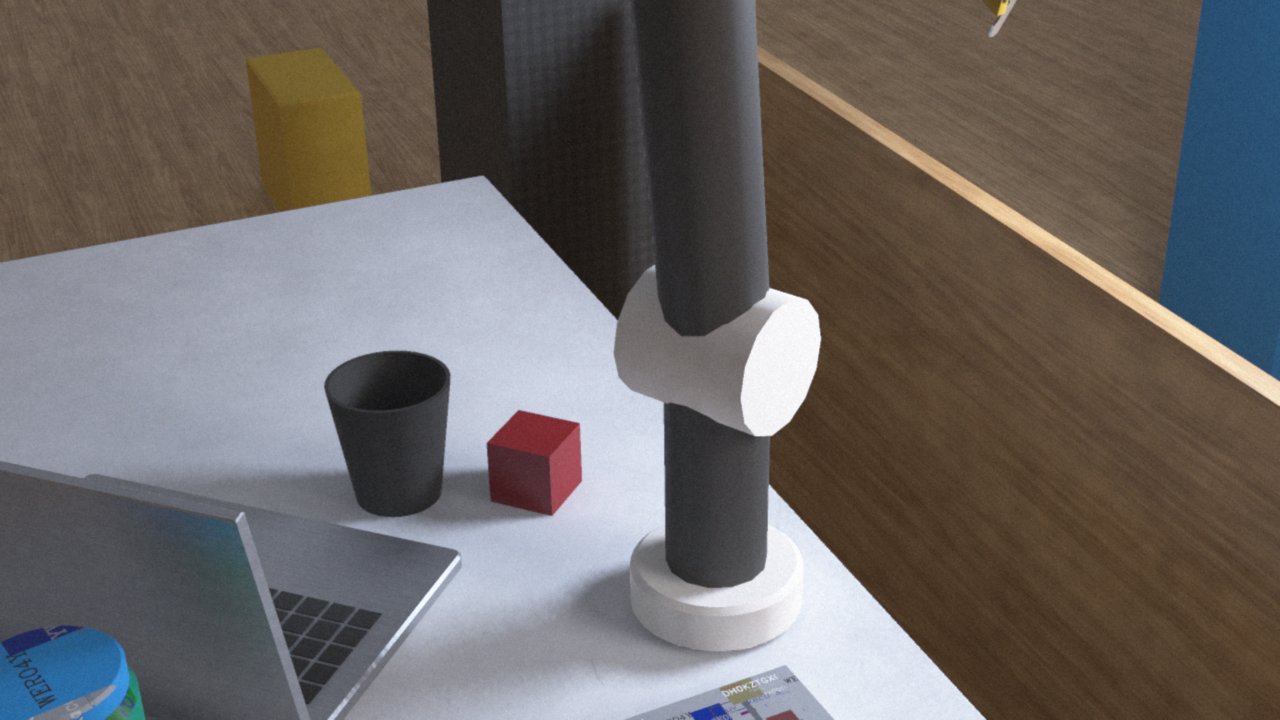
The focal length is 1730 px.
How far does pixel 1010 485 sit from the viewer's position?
4.368 feet

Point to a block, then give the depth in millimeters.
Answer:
(534, 462), 1200 millimeters

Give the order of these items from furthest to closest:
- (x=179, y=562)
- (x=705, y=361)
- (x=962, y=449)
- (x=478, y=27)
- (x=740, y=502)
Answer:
(x=478, y=27) → (x=962, y=449) → (x=740, y=502) → (x=705, y=361) → (x=179, y=562)

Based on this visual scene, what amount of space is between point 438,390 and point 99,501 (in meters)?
0.352

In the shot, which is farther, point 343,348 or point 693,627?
point 343,348

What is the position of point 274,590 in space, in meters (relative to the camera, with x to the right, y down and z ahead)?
(-0.237, 0.150, 1.124)

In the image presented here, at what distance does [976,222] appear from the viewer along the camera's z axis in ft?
4.258

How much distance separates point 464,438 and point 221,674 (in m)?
0.369

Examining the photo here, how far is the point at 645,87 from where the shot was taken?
922 mm

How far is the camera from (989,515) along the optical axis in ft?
4.495

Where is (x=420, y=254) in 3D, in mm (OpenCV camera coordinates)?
(-202, -97, 1594)

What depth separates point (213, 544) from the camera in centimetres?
89.7

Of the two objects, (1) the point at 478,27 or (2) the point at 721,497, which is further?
(1) the point at 478,27

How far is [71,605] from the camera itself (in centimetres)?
98.5

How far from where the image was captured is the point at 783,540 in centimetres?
112.5

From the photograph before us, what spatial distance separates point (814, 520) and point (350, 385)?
60.3cm

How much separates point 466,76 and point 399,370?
77.8 centimetres

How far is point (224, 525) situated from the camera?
0.883m
